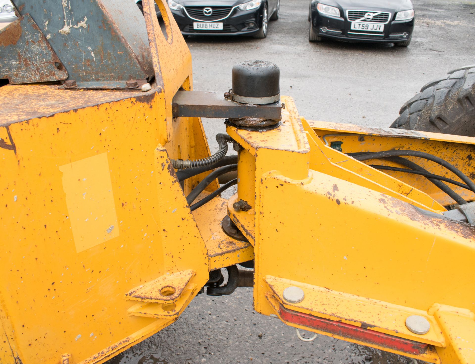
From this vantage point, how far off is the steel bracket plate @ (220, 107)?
About 213 cm.
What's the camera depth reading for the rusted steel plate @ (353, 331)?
About 209 cm.
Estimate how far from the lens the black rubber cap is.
About 208 cm.
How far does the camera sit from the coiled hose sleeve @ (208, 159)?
About 223 cm.
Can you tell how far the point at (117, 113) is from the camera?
About 187 cm.
